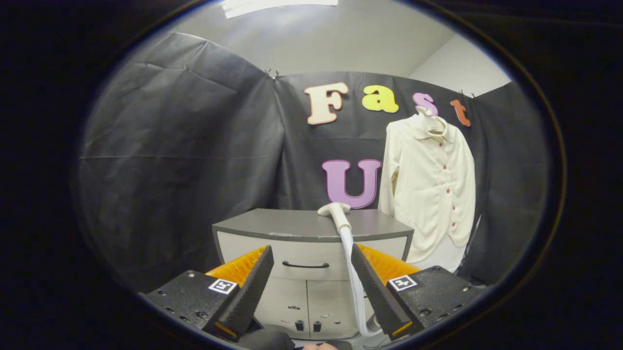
the cream buttoned shirt @ (431, 187) depth (from camera): 452 mm.
closest between the spot at pixel (250, 159) and the cabinet @ (292, 225): The cabinet @ (292, 225).
farther of the spot at pixel (397, 232) and the spot at pixel (328, 173): The spot at pixel (328, 173).
